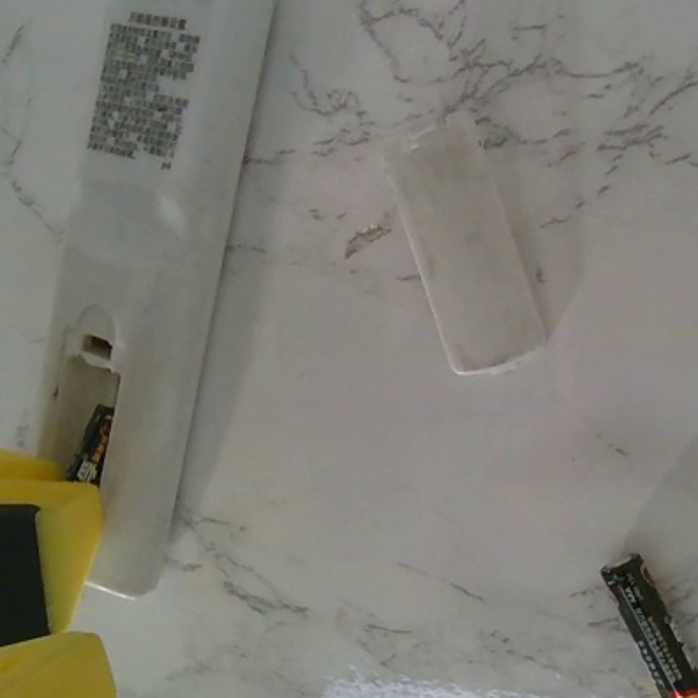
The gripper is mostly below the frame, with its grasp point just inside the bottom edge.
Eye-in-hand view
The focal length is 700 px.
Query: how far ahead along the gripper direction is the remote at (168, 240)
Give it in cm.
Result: ~11.6 cm.
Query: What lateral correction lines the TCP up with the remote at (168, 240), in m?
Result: Left by 0.076 m.
